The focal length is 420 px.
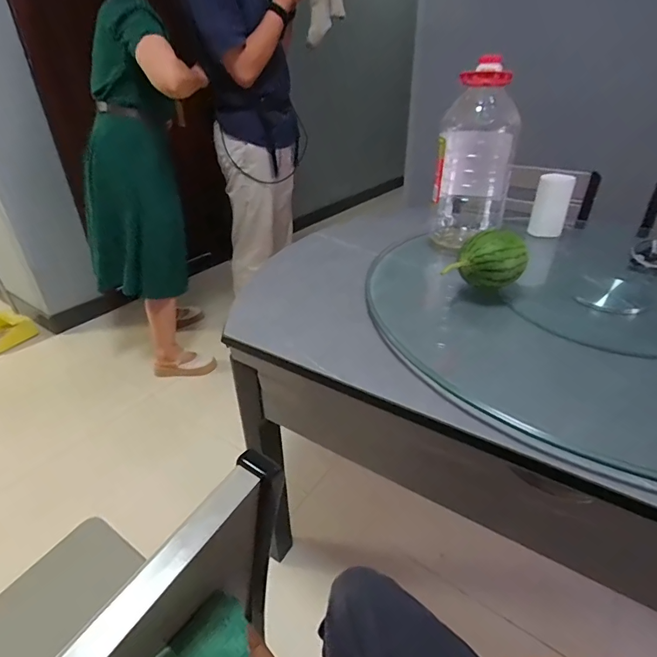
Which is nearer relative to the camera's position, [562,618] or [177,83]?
[562,618]

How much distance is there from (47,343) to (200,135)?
1153 mm

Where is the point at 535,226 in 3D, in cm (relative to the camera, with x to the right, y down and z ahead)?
(51.3, -25.2, 103.4)

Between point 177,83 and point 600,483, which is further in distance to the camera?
point 177,83

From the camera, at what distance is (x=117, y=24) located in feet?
3.823

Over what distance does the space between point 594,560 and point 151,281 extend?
1.535 m

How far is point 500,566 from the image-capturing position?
987mm

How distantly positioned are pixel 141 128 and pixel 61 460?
3.730 ft

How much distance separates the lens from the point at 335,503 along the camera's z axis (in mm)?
1118

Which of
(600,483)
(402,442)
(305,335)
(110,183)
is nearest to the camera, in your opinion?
(600,483)

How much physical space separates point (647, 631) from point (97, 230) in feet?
5.949

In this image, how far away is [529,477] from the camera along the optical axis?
1.673 feet

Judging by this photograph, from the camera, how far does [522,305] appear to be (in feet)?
2.368

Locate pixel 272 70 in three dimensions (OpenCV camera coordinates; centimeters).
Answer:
(-17.4, -80.5, 129.9)

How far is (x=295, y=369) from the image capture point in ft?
2.095

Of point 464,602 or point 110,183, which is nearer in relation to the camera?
point 464,602

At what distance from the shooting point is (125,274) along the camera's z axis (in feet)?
4.822

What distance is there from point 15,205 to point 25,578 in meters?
1.684

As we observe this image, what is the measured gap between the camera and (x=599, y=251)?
1.066 meters

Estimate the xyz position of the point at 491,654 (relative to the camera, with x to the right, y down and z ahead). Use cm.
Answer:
(38.1, 76.3, 97.7)

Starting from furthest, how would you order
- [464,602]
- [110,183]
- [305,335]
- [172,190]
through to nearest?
[172,190]
[110,183]
[464,602]
[305,335]

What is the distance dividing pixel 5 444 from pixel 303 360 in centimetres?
134.6

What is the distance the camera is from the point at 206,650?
27.4 cm
